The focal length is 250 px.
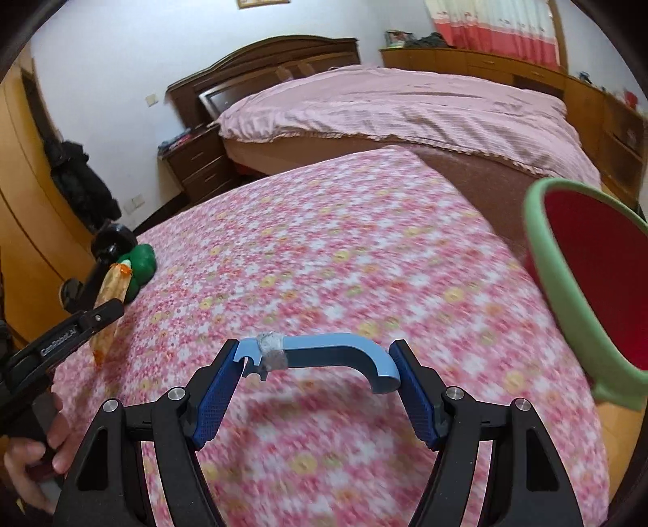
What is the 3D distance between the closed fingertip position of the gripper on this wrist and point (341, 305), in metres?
0.04

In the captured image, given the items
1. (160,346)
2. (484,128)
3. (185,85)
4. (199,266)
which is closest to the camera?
(160,346)

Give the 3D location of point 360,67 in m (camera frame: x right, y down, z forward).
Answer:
(0.420, -2.124, 1.840)

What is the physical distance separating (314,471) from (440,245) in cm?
17.2

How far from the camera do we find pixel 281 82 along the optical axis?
1653 mm

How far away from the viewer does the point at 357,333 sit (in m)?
0.15

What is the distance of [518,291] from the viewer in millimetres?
128

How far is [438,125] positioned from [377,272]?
0.62 metres

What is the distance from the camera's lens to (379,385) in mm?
92

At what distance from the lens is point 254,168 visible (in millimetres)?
1374

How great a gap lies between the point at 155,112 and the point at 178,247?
1856 millimetres

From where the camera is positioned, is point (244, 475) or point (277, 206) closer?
point (244, 475)

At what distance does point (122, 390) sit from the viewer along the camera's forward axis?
0.16 meters

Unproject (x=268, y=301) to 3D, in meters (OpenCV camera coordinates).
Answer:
(-0.037, 0.018, 0.183)

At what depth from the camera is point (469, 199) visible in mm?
541

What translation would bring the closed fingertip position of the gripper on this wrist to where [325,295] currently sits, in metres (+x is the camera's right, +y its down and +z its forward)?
(0.003, -0.024, 0.044)

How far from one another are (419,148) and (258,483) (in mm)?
727

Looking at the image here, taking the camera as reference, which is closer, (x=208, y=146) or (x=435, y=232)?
(x=435, y=232)

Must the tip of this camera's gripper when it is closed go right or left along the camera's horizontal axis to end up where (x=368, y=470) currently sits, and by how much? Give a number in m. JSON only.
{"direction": "right", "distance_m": 0.024}

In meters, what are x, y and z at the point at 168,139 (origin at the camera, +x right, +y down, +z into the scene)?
(-1.144, -1.055, 1.444)

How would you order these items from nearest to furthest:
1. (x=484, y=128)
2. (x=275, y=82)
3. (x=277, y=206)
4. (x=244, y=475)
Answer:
(x=244, y=475), (x=277, y=206), (x=484, y=128), (x=275, y=82)

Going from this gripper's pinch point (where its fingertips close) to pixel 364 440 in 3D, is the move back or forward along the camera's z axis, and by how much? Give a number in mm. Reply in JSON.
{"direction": "back", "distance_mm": 23}

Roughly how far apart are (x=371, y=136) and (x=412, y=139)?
13.7 cm

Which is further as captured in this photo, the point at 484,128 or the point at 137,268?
the point at 484,128

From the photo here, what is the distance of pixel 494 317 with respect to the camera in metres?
0.12

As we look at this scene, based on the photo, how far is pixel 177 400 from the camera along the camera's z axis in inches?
2.62

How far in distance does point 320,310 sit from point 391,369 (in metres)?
0.08
